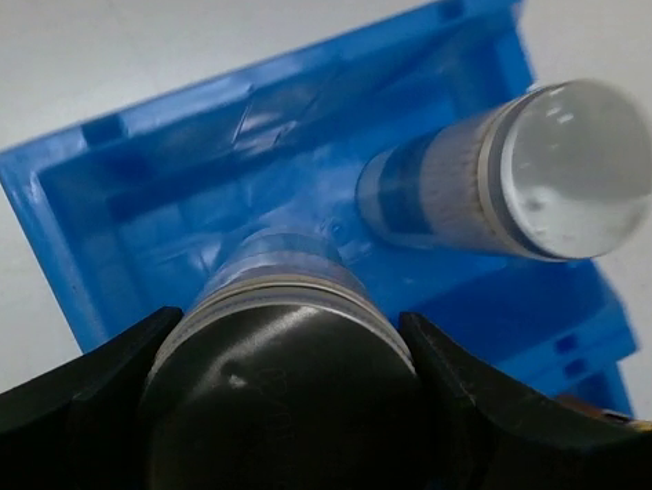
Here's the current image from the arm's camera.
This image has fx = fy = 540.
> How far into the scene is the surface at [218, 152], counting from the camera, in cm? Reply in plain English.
The depth is 28.6 cm.
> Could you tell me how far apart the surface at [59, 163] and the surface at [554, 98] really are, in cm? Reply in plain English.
Around 16.1 cm.
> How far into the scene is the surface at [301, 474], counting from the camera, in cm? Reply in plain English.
Close to 9.7 cm.
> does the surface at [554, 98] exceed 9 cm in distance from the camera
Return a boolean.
true
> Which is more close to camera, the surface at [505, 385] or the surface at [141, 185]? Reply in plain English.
The surface at [505, 385].
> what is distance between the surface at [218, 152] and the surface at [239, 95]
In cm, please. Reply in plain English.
Around 10.0 cm.
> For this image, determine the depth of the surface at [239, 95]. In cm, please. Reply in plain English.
It's 19.0 cm away.
